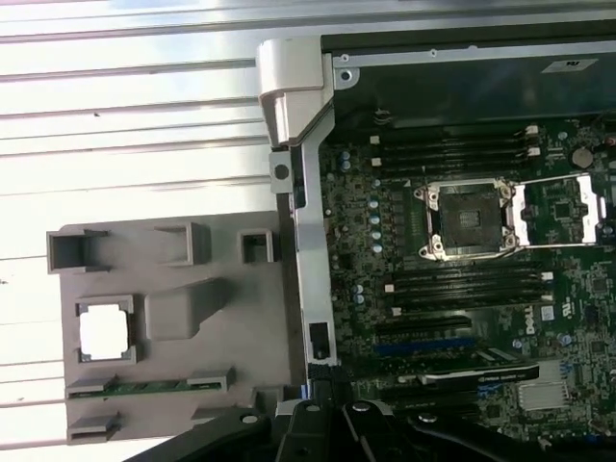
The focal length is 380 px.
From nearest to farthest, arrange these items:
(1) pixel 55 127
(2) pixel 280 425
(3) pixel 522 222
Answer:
(2) pixel 280 425 → (3) pixel 522 222 → (1) pixel 55 127

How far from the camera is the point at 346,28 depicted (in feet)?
1.26

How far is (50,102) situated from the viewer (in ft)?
1.24

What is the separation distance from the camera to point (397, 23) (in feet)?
1.26

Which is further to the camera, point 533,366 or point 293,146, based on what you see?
point 533,366

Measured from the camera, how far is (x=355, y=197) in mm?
360

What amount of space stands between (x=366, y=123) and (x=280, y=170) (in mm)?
152

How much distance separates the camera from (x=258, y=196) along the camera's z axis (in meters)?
0.38

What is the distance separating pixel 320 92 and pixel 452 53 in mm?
78

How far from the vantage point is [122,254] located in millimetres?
365

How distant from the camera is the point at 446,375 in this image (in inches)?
11.24

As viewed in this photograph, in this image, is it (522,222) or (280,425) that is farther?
(522,222)

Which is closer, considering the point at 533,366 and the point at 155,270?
the point at 533,366

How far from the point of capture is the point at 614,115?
37.0cm

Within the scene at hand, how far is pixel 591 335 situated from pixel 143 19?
54.0 centimetres

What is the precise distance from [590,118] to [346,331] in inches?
12.43

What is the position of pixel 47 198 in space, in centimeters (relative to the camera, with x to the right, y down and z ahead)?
(-25.7, -3.7, 37.3)

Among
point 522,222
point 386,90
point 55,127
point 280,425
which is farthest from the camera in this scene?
point 55,127

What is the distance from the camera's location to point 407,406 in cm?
35.0

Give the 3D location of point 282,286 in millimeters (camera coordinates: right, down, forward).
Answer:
(-24, 49, 367)

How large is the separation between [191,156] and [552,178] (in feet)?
1.16

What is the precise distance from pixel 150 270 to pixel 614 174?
0.47m

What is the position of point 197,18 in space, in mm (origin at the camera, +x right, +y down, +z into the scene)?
(-112, -220, 382)
